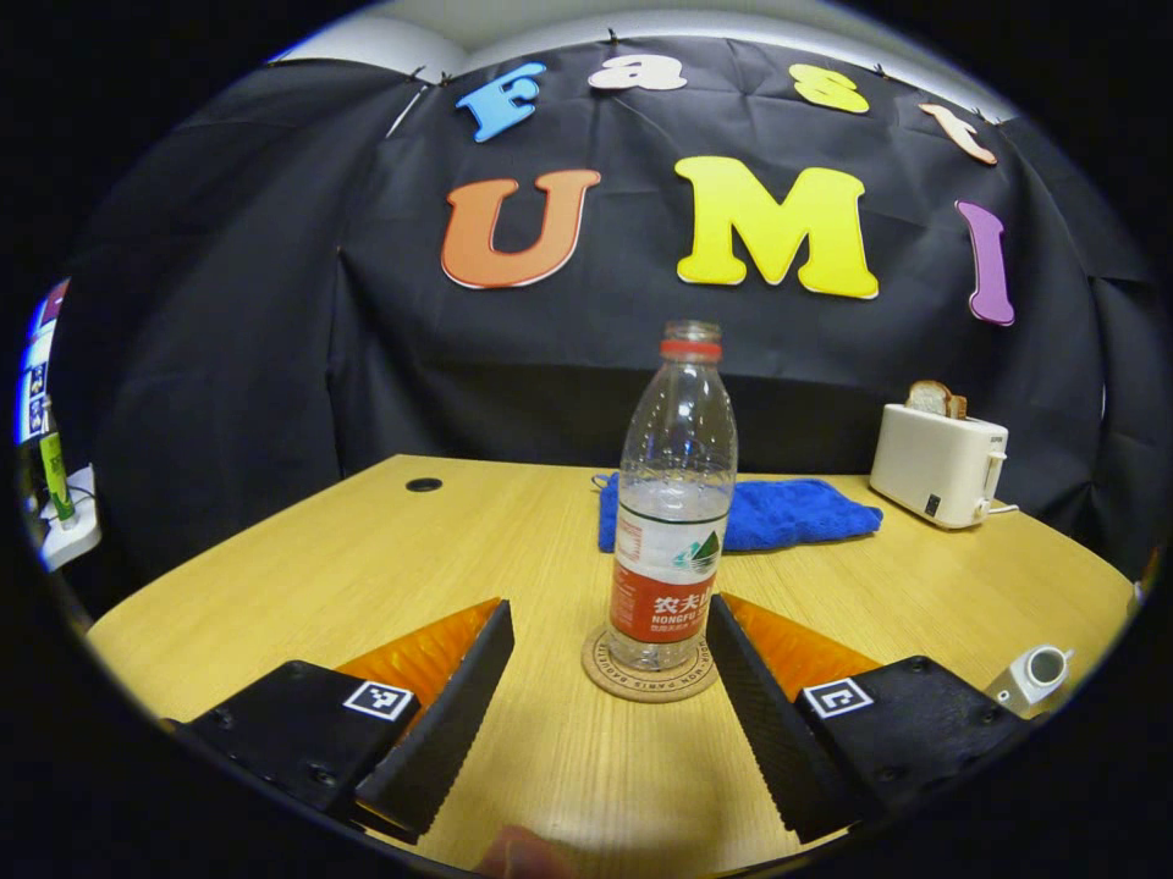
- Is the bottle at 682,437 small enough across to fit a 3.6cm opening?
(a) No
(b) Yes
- (a)
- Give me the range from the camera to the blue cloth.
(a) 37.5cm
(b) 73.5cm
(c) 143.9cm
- (a)
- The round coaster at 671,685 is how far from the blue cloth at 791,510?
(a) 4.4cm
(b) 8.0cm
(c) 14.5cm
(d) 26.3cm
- (d)
